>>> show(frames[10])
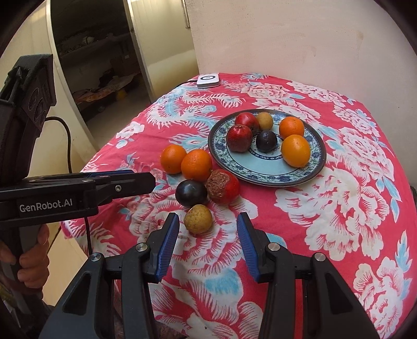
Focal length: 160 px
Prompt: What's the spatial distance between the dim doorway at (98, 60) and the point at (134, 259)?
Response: They're about 378.2 cm apart.

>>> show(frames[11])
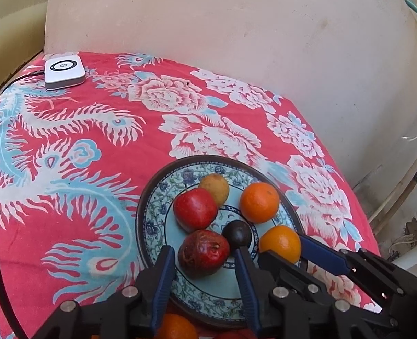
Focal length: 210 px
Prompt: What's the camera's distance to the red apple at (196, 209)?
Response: It's about 13.5 cm away.

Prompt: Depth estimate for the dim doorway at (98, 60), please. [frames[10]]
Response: Roughly 201.9 cm from the viewpoint.

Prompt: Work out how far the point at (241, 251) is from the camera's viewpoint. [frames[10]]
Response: It's roughly 11.5 cm from the lens.

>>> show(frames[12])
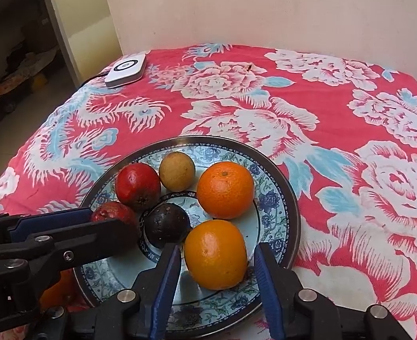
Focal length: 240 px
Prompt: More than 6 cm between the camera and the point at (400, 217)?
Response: Yes

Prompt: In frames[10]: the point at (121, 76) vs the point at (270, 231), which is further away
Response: The point at (121, 76) sits farther back.

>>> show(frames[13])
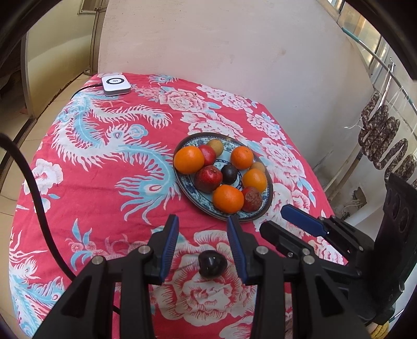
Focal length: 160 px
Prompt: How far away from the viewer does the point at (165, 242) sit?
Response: The camera is 8.4 cm from the point at (165, 242).

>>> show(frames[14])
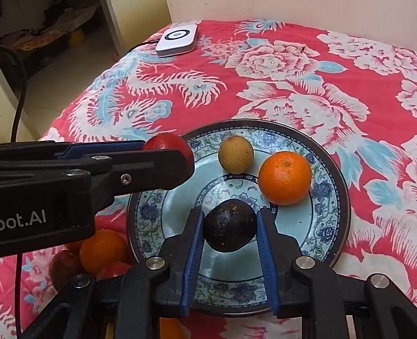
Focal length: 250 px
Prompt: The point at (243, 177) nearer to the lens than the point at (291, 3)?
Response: Yes

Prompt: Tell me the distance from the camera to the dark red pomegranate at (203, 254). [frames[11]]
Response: 11.3 cm or so.

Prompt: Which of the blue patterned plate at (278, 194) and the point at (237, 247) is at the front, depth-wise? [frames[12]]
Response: Looks like the point at (237, 247).

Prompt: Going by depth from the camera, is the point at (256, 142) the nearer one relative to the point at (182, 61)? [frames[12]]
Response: Yes

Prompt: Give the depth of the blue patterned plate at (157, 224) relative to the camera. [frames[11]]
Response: Maybe 14.2 cm.

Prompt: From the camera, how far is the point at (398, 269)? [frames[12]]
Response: The point at (398, 269) sits about 10.7 cm away.

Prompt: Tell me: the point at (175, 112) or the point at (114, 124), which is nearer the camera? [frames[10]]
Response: The point at (175, 112) is nearer the lens.

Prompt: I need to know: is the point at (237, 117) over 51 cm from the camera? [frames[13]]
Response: No

